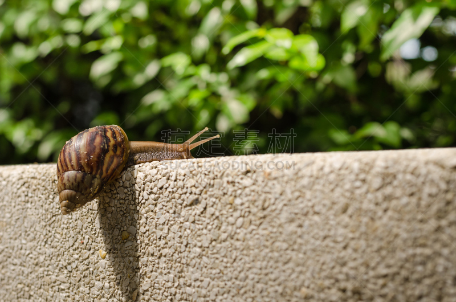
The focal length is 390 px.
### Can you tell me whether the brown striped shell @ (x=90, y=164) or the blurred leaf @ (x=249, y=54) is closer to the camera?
Pretty sure it's the brown striped shell.

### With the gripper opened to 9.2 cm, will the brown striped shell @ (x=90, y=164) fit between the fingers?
yes

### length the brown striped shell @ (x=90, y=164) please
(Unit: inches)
Approximately 2.6 in.

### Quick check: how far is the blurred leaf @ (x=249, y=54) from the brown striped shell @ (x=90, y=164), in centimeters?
Straight line: 16.5 cm.

